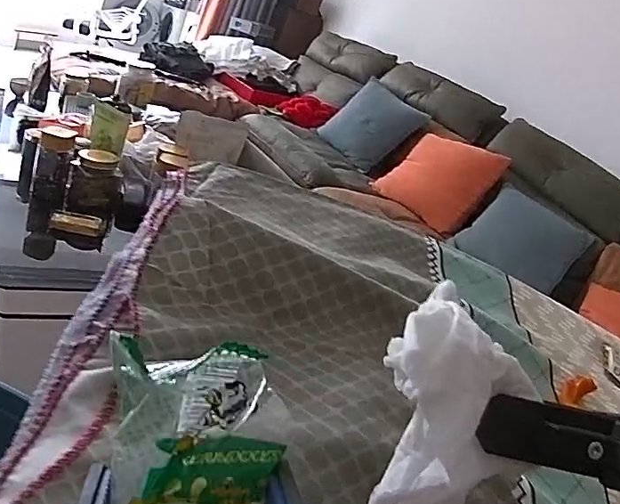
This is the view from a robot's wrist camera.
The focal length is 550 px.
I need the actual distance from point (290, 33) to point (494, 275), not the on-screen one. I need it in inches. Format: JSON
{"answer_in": 130.6}

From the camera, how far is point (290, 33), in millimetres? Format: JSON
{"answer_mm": 3470}

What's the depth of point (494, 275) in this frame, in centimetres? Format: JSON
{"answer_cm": 51.1}

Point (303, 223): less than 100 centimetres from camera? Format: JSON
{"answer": true}

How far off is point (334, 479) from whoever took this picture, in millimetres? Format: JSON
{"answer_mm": 202}

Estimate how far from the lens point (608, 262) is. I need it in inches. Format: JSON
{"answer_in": 64.2}

